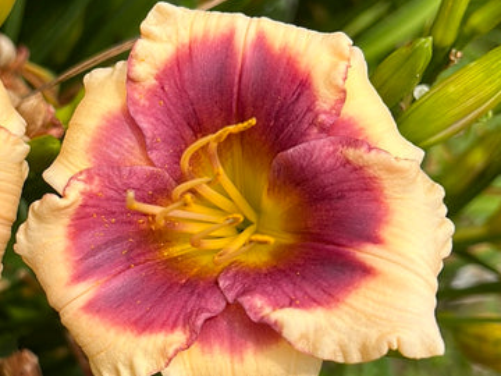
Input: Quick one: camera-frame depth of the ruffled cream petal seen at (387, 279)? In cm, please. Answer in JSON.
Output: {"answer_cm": 37.3}
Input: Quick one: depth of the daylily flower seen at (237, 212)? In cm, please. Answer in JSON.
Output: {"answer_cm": 41.0}
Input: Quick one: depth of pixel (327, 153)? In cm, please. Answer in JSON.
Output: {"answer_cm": 38.2}
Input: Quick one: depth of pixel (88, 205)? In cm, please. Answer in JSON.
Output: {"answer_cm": 38.8}
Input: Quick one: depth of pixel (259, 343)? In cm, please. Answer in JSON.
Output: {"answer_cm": 38.7}
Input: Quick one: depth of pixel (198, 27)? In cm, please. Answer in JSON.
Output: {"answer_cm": 39.5}
